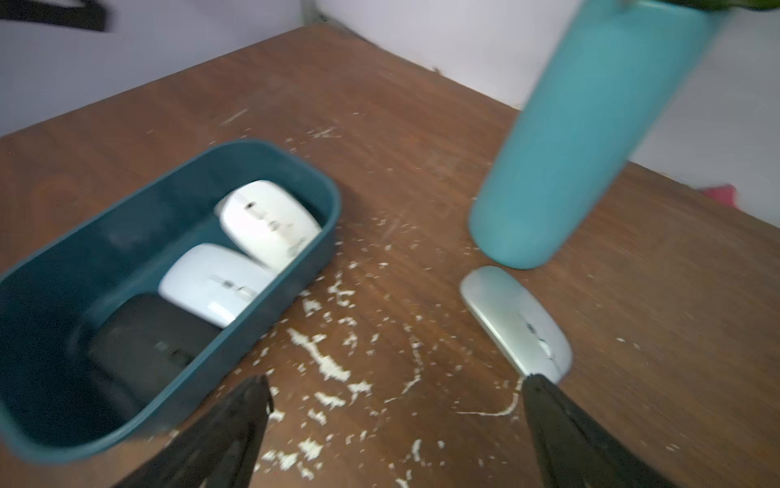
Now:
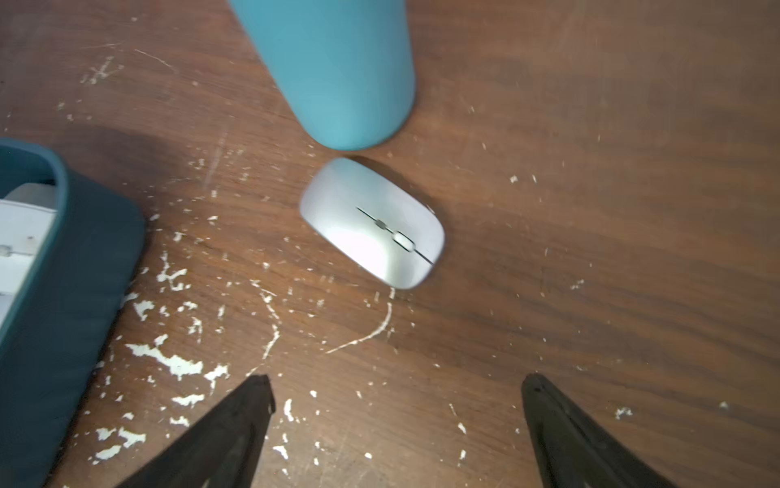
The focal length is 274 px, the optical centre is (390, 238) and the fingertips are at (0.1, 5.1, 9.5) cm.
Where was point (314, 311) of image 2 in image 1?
[452, 372]
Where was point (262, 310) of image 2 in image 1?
[409, 352]
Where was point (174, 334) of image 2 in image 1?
[331, 338]
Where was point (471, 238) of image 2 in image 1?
[585, 370]
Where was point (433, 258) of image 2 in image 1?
[564, 373]
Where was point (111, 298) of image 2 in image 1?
[299, 289]
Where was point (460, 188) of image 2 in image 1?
[578, 328]
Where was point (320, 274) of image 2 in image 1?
[462, 345]
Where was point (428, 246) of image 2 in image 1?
[561, 361]
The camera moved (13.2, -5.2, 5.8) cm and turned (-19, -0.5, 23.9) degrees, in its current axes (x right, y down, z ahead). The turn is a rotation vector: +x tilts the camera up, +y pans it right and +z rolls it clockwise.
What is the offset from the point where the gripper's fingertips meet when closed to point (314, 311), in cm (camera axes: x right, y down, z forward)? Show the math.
Same point in image 1: (452, 372)
Lens distortion: small
Without the rotation = (452, 372) rotated by (19, 0.5, -23.9) degrees = (477, 241)
Shift in x = 477 - 314 = 163 px
Pixels from centre = 477 - 390 = 87 px
Depth = (focal length * move right - pixels from centre * move ahead) / shift = (274 * 13.2 - 87 * 5.8) / 163 = (3616.8 - 504.6) / 163 = 3112.2 / 163 = 19.1 cm
Right of the camera: about -5.3 cm
Down from the camera: about 4.7 cm
Offset = (right, down, depth) - fingertips = (-5.3, 4.7, 19.1) - (0.1, 5.1, 9.5) = (-5.4, -0.4, 9.6) cm
Would the fingertips close on that exact spot? no
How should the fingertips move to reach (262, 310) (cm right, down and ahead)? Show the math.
Same point in image 1: (409, 352)
Lens distortion: small
Without the rotation = (409, 352) rotated by (19, 0.5, -23.9) degrees = (434, 241)
Shift in x = 434 - 262 = 172 px
Pixels from centre = 434 - 390 = 44 px
Depth = (focal length * move right - pixels from centre * move ahead) / shift = (274 * 13.2 - 44 * 5.8) / 172 = (3616.8 - 255.2) / 172 = 3361.6 / 172 = 19.5 cm
Right of the camera: about -9.1 cm
Down from the camera: about 4.8 cm
Offset = (right, down, depth) - fingertips = (-9.1, 4.8, 19.5) - (0.1, 5.1, 9.5) = (-9.2, -0.3, 10.0) cm
Would the fingertips close on that exact spot? no
